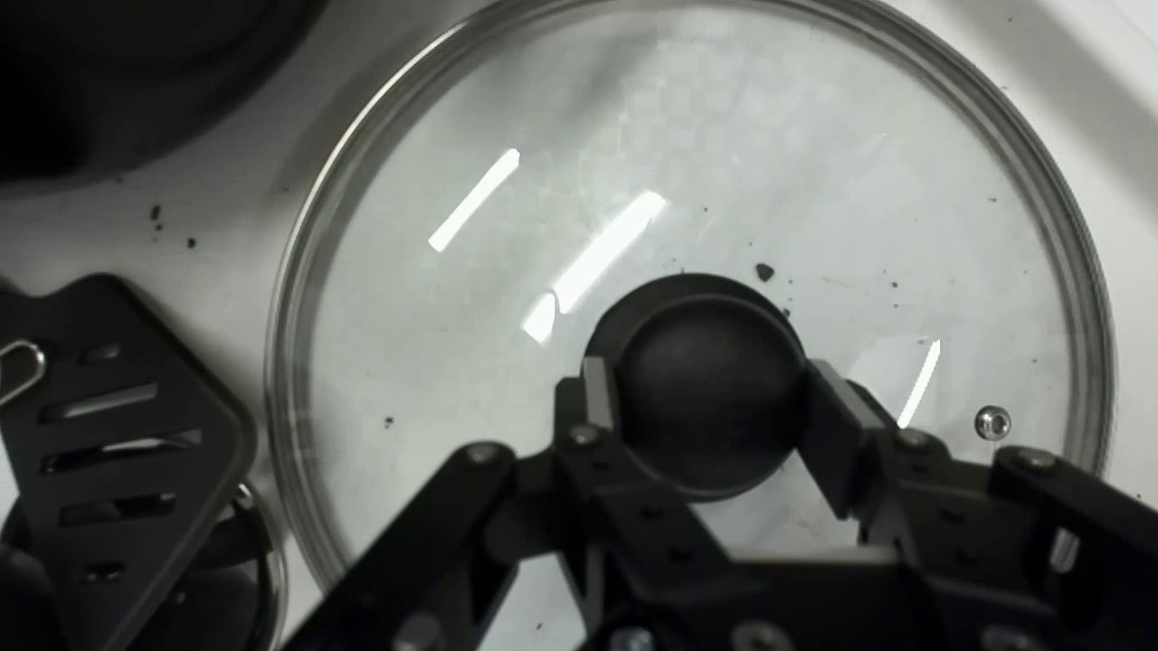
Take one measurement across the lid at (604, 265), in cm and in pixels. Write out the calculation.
Physical size ≈ 24.4 cm
Edge pixels: (274, 315), (1069, 196)
Apparent size = sqrt((1069 - 274)^2 + (315 - 196)^2) = 804 px
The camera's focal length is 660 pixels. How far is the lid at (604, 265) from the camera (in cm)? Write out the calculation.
Depth = focal length * physical size / apparent size = 660 * 24.4 / 804 = 20.0 cm
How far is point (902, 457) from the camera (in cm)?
12.0
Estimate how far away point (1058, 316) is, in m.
0.199
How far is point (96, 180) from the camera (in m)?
0.208
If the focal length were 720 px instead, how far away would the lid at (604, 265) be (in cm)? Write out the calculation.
Depth = focal length * physical size / apparent size = 720 * 24.4 / 804 = 21.9 cm
